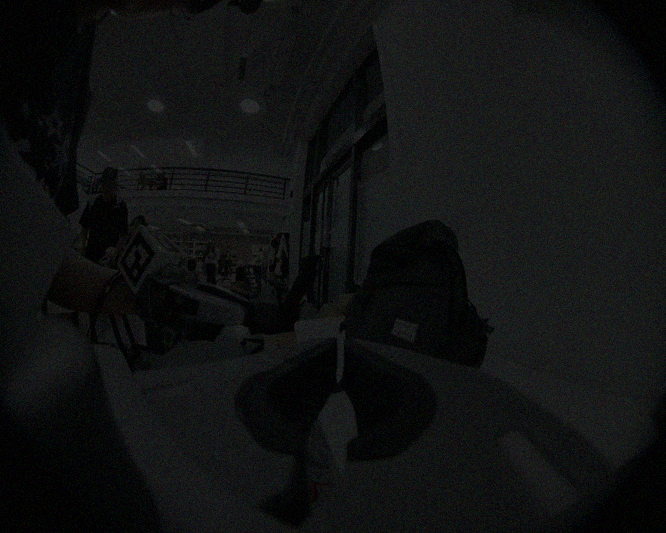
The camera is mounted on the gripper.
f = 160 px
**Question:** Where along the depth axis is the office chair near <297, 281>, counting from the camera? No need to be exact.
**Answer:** Around 1.3m.

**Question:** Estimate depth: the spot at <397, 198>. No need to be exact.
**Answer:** I'd say 1.0m.

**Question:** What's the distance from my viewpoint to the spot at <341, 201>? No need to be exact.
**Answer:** 2.5m from the camera.

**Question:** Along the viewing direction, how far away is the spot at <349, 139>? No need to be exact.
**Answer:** It's roughly 2.0m from the lens.

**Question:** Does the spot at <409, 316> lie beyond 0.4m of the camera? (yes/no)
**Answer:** No

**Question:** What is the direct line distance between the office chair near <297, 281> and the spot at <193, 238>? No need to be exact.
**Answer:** Best guess: 6.9m.

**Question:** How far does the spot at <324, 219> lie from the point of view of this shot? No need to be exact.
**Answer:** I'd estimate 2.9m.

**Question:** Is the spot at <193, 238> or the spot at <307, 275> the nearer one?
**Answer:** Looks like the spot at <307, 275>.

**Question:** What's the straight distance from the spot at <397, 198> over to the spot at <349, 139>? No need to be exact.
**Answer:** Roughly 1.8m.

